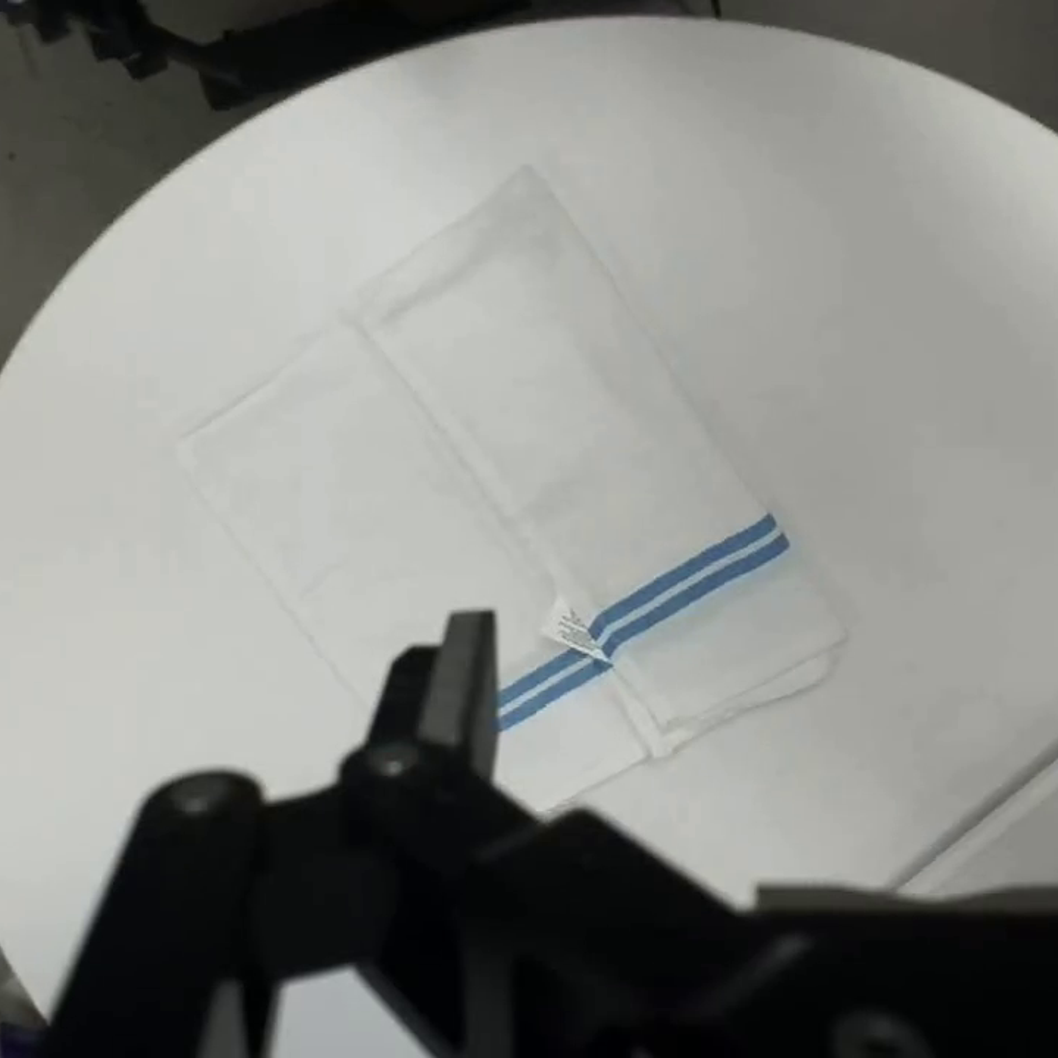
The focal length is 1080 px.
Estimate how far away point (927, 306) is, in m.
0.600
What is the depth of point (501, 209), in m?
0.603
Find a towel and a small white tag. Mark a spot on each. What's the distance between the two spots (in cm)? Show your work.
Towel: pixel (495, 318), depth ≈ 62.0 cm
Small white tag: pixel (566, 629), depth ≈ 65.1 cm
Difference across the image ≈ 18.7 cm
Depth difference = 65.1 - 62.0 = 3.1 cm
Total distance = √(difference across the image² + depth difference²) = √(18.7² + 3.1²) = 19.0 cm
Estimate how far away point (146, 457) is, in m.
0.661
